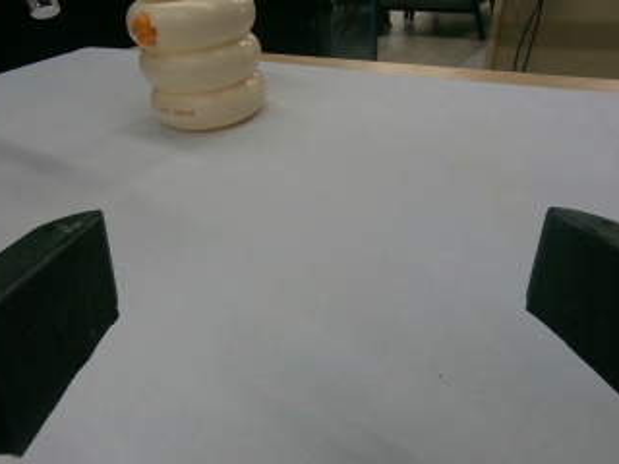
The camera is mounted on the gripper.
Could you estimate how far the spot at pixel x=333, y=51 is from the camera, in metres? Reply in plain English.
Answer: The distance between the lens and the spot at pixel x=333, y=51 is 1.684m.
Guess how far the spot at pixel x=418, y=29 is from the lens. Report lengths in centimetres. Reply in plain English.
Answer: Seen from the camera, the spot at pixel x=418, y=29 lies at a depth of 343.3cm.
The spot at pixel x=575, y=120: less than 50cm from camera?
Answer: Yes
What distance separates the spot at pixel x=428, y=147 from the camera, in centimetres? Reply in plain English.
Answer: Relative to the camera, the spot at pixel x=428, y=147 sits at a depth of 29.6cm.
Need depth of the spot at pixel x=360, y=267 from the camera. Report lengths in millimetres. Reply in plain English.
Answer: In this image, the depth of the spot at pixel x=360, y=267 is roughly 203mm.
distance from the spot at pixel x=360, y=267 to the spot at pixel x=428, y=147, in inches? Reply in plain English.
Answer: The estimated distance from the spot at pixel x=428, y=147 to the spot at pixel x=360, y=267 is 5.2in.
